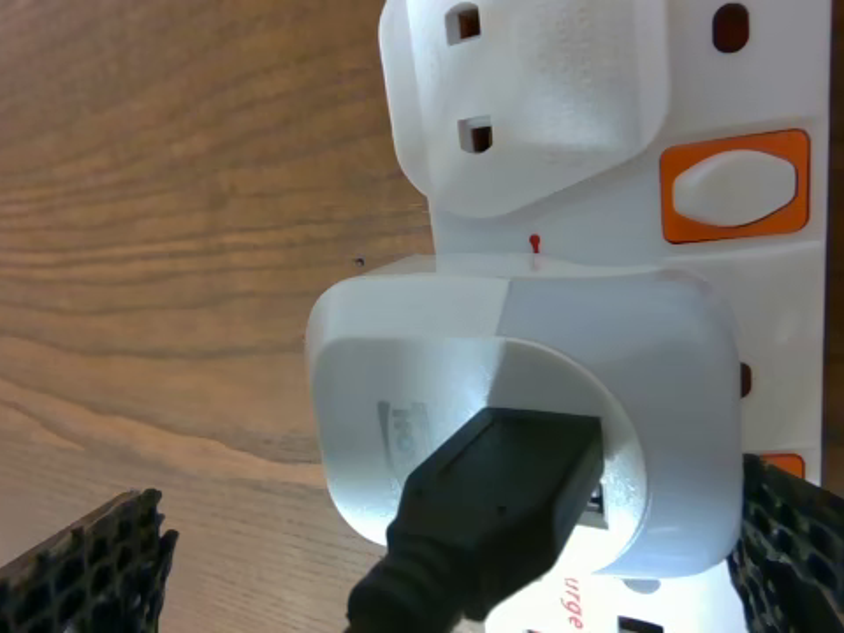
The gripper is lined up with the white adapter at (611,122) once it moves 1.2 inches to the right and 2.4 inches up.
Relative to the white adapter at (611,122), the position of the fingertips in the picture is lower.
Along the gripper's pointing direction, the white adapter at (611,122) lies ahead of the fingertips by 0.8 inches.
